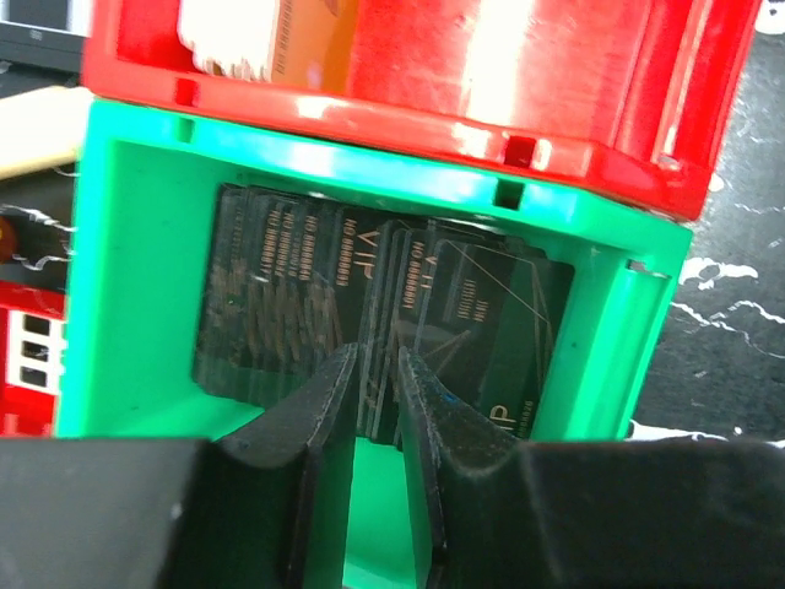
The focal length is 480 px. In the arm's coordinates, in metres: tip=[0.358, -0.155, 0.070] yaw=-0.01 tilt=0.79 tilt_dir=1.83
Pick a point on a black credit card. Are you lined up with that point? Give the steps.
Black credit card: pixel (374, 264)
Spot straight below the gripper: (401, 336)
Offset right in the picture ≈ -0.010 m
Offset up in the picture ≈ 0.028 m
Picture right, in the arm's axes = (cos(yaw), sin(yaw)) = (cos(-0.01), sin(-0.01)) = (1.000, -0.010)
Picture up, in the arm's axes = (-sin(yaw), cos(yaw)) = (0.010, 1.000)
Move = offset right × picture right + offset up × picture up = -0.010 × (1.000, -0.010) + 0.028 × (0.010, 1.000) = (-0.010, 0.028) m
Goal = tip + move = (0.358, -0.155) + (-0.010, 0.028) = (0.348, -0.127) m
Distance to move = √((-0.010)² + 0.028²) = 0.030 m
Lined up (within 0.02 m)? 0.030 ≥ 0.02, so no
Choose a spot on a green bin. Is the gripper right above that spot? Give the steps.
Green bin: pixel (123, 246)
Spot straight below the gripper: (401, 336)
Offset right in the picture ≈ -0.080 m
Offset up in the picture ≈ 0.034 m
Picture right, in the arm's axes = (cos(yaw), sin(yaw)) = (cos(-0.01), sin(-0.01)) = (1.000, -0.010)
Picture up, in the arm's axes = (-sin(yaw), cos(yaw)) = (0.010, 1.000)
Move = offset right × picture right + offset up × picture up = -0.080 × (1.000, -0.010) + 0.034 × (0.010, 1.000) = (-0.080, 0.035) m
Goal = tip + move = (0.358, -0.155) + (-0.080, 0.035) = (0.278, -0.120) m
Distance to move = √((-0.080)² + 0.035²) = 0.087 m
Lined up (within 0.02 m)? 0.087 ≥ 0.02, so no
